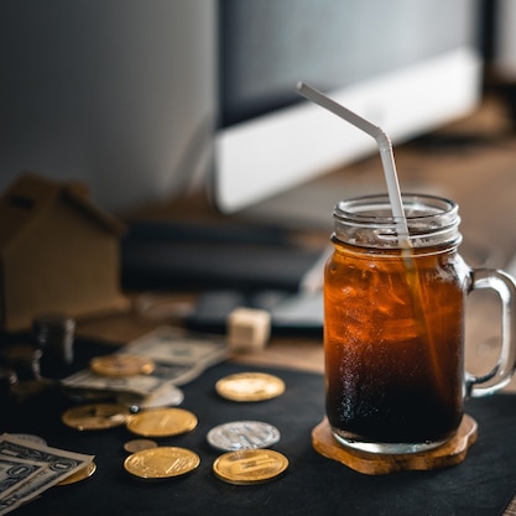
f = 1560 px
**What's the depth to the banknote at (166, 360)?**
96.1 centimeters

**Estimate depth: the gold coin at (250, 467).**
80.9 centimeters

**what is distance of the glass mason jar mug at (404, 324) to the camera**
80.2 centimeters

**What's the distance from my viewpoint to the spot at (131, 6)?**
133.5 centimeters

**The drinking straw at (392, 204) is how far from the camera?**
80.0 centimeters

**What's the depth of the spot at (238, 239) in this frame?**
119.7 centimeters

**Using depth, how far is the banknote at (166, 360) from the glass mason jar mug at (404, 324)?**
21.7 centimeters

